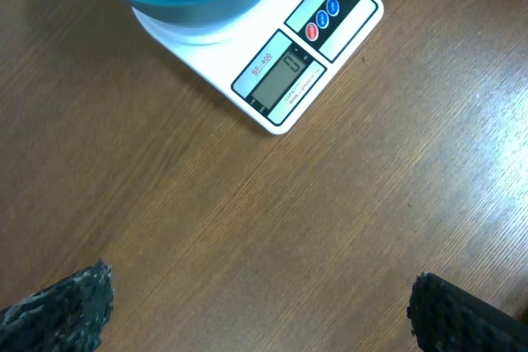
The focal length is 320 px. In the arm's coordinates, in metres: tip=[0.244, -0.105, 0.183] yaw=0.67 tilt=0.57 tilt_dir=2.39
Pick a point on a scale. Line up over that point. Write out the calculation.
Scale: pixel (269, 56)
Where the gripper would land: (286, 234)
Offset right in the picture ≈ -0.014 m
Offset up in the picture ≈ 0.154 m
Picture right, in the arm's axes = (cos(yaw), sin(yaw)) = (cos(0.67), sin(0.67)) = (0.784, 0.621)
Picture up, in the arm's axes = (-sin(yaw), cos(yaw)) = (-0.621, 0.784)
Move = offset right × picture right + offset up × picture up = -0.014 × (0.784, 0.621) + 0.154 × (-0.621, 0.784) = (-0.107, 0.112) m
New position = tip + move = (0.244, -0.105) + (-0.107, 0.112) = (0.137, 0.007) m
Length of the move = √((-0.107)² + 0.112²) = 0.155 m
Already lined up (within 0.02 m)? 0.155 ≥ 0.02, so no
